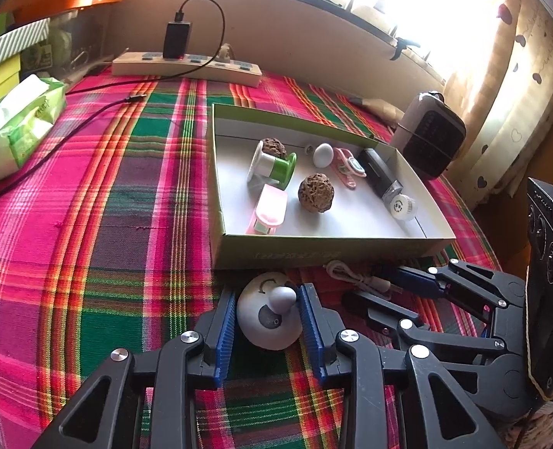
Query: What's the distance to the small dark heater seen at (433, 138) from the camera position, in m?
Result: 0.291 meters.
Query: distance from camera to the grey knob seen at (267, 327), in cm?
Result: 10.6 centimeters.
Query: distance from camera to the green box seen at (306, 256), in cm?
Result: 14.1 centimeters.
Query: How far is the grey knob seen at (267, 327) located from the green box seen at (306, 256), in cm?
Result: 5.1 centimeters.
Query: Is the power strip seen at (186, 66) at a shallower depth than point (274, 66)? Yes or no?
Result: Yes.
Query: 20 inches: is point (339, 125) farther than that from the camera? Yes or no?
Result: No.
